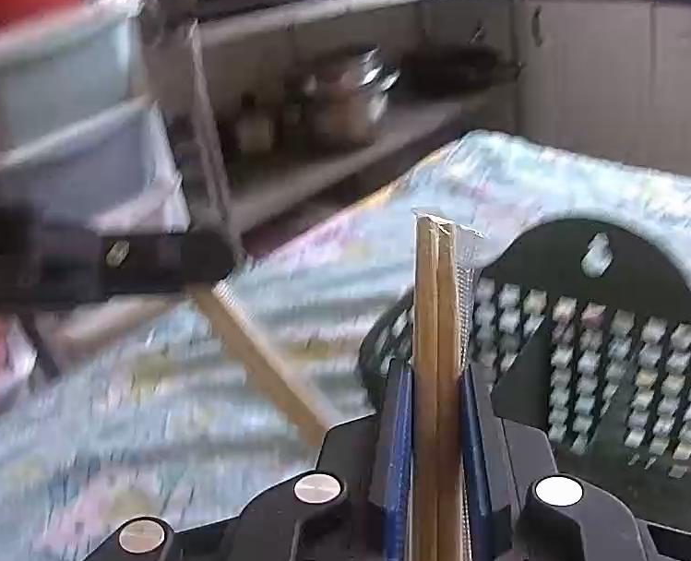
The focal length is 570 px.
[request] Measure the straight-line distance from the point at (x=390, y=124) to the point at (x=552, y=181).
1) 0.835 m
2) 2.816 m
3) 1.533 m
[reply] 1
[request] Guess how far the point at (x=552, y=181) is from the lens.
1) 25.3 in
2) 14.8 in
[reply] 1
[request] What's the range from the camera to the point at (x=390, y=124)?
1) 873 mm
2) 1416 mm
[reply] 2
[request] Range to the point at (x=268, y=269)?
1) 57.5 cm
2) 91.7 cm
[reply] 1
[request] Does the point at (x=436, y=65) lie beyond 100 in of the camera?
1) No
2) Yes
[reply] 1
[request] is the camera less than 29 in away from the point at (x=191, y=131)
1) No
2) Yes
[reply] 1
